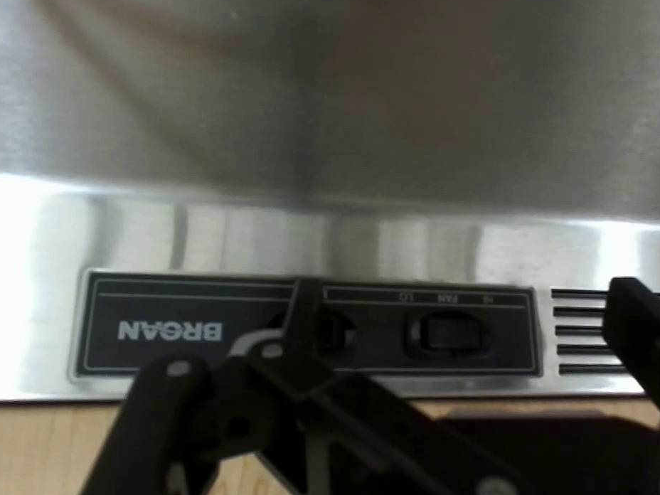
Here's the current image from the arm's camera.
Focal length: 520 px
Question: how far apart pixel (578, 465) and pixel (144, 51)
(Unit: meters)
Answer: Approx. 0.127 meters.

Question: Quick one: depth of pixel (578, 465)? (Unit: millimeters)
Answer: Approx. 82 millimeters.

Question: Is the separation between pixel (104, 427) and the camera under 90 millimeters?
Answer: Nope.

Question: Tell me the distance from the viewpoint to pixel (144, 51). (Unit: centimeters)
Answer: Approx. 12.8 centimeters.

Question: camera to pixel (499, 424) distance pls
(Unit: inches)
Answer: Approx. 3.6 inches.

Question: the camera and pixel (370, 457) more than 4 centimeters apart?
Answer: Yep.

